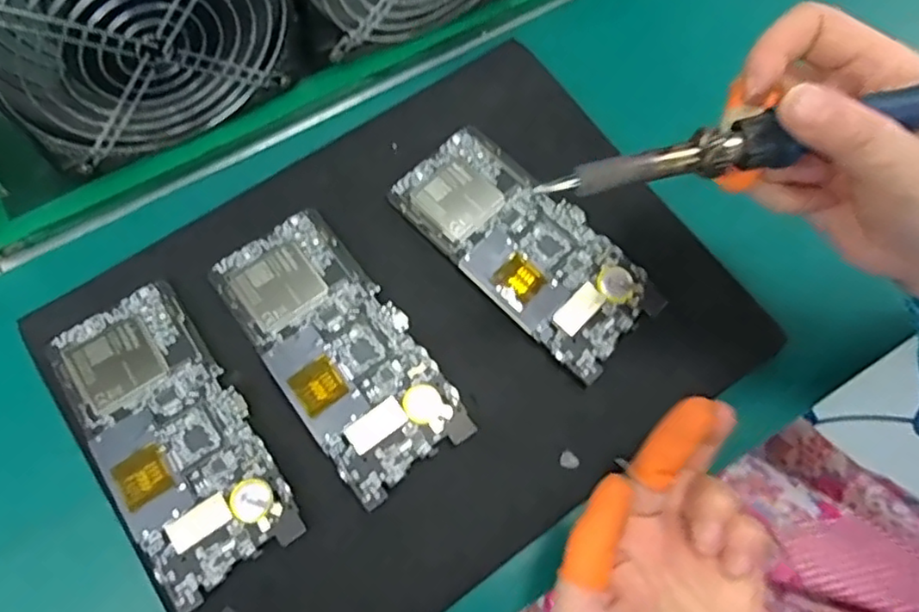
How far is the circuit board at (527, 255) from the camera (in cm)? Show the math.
Endpoints: (420, 161), (615, 347)
Actual size ~ 15.4 cm
Size in pixels = sqrt((615 - 420)**2 + (347 - 161)**2) = 269 px
Focal length ~ 630 px
Depth = focal length * actual size / size in pixels = 630 * 15.4 / 269 = 36.1 cm
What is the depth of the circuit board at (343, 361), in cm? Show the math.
Endpoints: (247, 243), (406, 475)
Actual size ~ 15.0 cm
Size in pixels = sqrt((406 - 247)**2 + (475 - 243)**2) = 281 px
Depth = focal length * actual size / size in pixels = 630 * 15.0 / 281 = 33.6 cm
